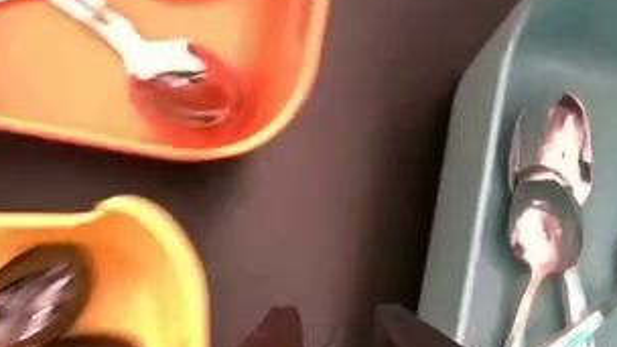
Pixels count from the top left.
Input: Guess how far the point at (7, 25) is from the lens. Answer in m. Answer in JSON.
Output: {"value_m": 0.276}
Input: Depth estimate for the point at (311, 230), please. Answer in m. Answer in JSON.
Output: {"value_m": 0.293}
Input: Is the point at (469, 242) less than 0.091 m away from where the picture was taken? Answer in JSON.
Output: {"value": false}
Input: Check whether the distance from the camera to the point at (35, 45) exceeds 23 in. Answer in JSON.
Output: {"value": false}
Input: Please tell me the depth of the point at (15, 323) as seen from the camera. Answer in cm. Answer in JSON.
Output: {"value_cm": 24.1}
